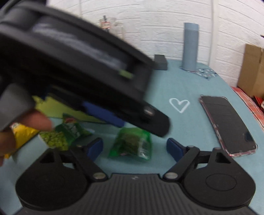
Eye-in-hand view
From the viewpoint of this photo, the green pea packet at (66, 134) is fifteen centimetres away.
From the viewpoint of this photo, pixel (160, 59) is forty-four centimetres away.
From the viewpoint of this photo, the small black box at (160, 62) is forty-one centimetres away.
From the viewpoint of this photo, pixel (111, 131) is nineteen centimetres away.
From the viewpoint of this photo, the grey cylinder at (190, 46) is thirty-seven centimetres away.
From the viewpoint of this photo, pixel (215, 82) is thirty-three centimetres away.
